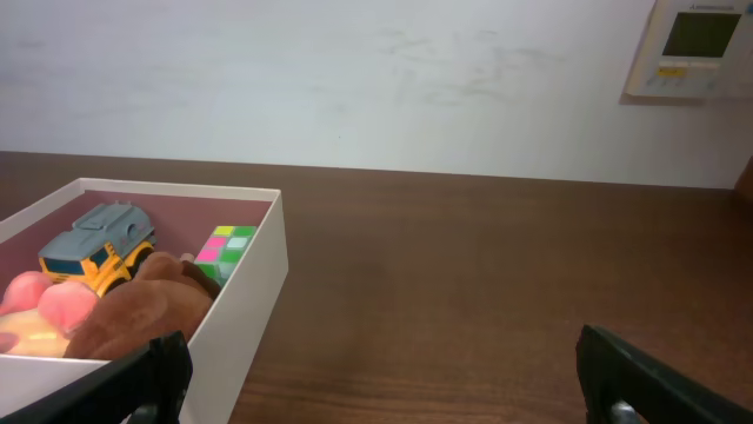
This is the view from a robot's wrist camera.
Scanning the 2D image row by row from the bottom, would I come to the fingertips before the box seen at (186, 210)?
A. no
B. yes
B.
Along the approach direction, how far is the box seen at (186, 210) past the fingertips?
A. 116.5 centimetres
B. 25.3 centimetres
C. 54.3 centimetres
B.
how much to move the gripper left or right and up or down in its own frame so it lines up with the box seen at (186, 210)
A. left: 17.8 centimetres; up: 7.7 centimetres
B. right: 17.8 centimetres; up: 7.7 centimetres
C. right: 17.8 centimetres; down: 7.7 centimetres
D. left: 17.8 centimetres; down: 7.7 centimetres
D.
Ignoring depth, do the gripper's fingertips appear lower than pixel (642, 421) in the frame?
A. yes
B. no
B.
